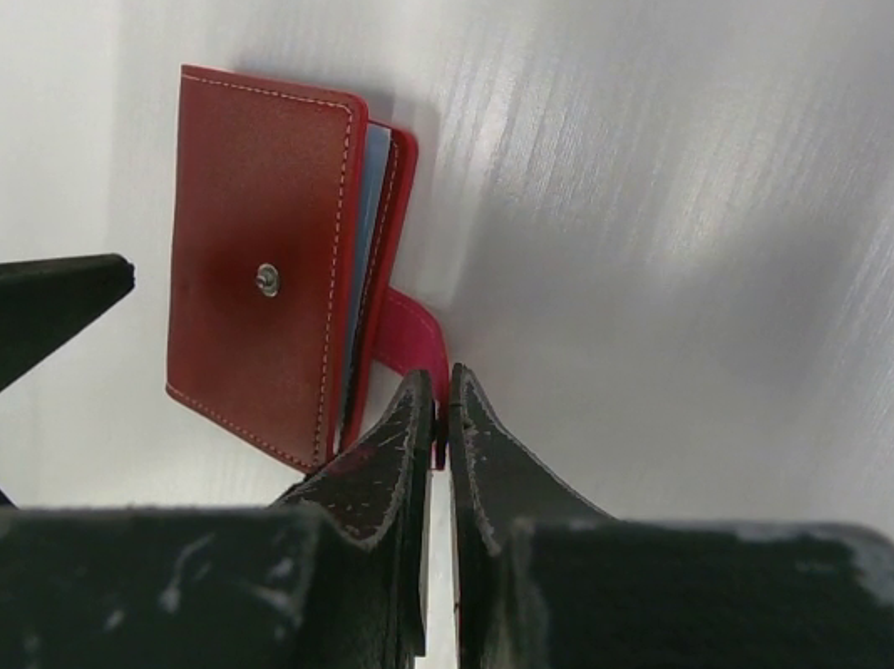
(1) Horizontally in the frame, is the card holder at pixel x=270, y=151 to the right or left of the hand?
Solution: left
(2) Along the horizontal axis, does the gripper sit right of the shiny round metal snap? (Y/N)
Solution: Y
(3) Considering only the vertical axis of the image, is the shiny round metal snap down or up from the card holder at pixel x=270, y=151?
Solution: down
